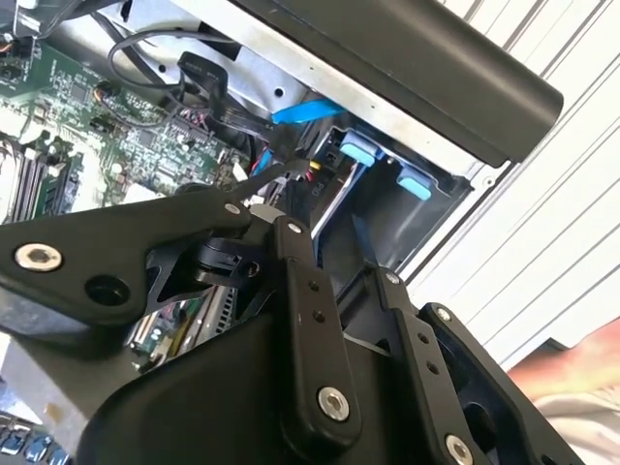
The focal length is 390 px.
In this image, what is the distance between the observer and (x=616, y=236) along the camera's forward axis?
35.9cm

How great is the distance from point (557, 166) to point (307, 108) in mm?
270

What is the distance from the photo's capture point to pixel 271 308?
0.09 metres

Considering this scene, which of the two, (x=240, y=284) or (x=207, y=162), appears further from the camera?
(x=207, y=162)

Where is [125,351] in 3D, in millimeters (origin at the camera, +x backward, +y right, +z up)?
(-70, -34, -22)

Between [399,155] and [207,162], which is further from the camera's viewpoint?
[207,162]

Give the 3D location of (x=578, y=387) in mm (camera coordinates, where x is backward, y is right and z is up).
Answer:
(-561, 399, -232)

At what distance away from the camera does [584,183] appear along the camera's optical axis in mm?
333

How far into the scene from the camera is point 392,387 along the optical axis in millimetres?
84

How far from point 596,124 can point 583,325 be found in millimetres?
236

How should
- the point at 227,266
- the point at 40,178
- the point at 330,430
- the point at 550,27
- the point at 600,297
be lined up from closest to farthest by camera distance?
the point at 330,430, the point at 227,266, the point at 550,27, the point at 40,178, the point at 600,297

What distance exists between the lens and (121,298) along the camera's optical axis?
70 mm

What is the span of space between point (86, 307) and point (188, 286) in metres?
0.04

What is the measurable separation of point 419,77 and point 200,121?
205 mm

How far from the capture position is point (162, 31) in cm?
20.4

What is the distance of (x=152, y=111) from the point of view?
30.7cm

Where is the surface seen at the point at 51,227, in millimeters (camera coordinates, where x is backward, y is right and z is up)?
(-73, -49, 1)

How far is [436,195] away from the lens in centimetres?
19.1

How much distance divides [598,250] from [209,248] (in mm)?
404

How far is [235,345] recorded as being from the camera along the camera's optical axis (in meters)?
0.08

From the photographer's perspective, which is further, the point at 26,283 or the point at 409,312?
the point at 409,312

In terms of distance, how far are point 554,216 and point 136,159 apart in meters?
0.38

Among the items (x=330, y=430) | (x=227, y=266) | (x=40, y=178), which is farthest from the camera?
(x=40, y=178)
